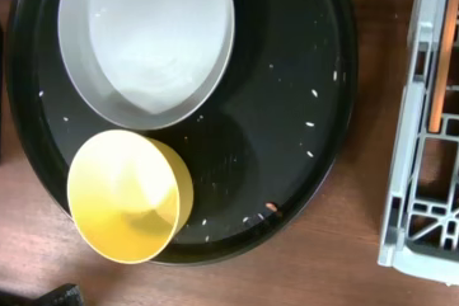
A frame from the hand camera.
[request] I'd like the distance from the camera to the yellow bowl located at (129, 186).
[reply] 41.5 cm or so.
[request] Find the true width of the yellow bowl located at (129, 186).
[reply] Around 11.6 cm across.
